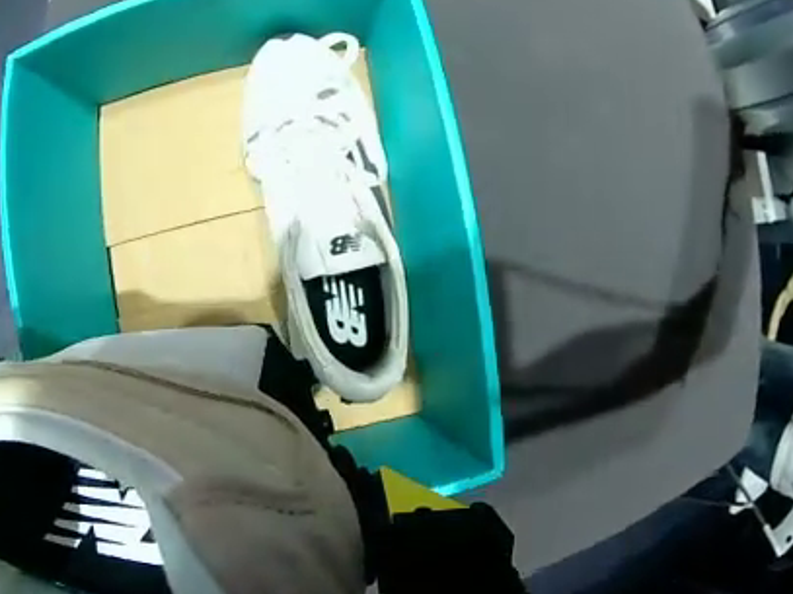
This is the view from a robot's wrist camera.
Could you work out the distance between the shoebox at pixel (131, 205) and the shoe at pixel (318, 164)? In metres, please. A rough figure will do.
About 0.19 metres.
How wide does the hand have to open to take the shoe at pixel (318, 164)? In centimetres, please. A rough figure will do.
About 8 centimetres.
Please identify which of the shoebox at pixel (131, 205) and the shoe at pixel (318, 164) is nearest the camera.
The shoe.
